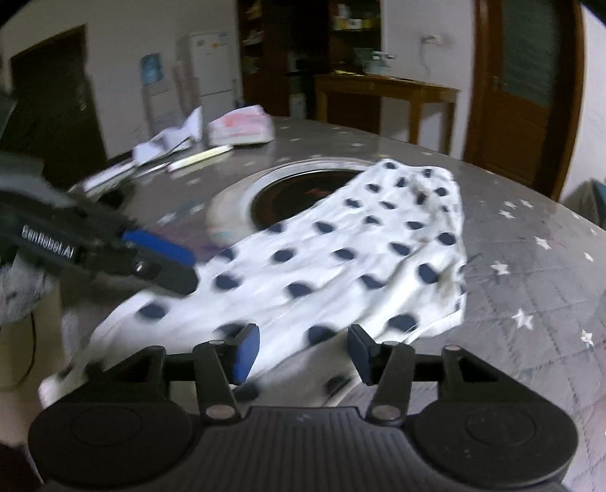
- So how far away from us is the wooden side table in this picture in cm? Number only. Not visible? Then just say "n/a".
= 134.4
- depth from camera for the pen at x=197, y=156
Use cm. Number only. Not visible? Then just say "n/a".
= 50.2
